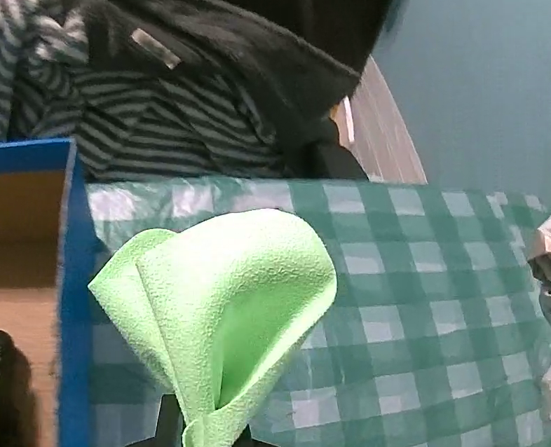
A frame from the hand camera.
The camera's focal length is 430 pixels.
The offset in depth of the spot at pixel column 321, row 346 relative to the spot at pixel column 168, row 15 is -0.120 m.
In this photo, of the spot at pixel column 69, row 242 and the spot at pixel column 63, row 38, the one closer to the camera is the spot at pixel column 69, row 242.
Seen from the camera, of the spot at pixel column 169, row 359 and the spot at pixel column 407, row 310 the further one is the spot at pixel column 407, row 310.
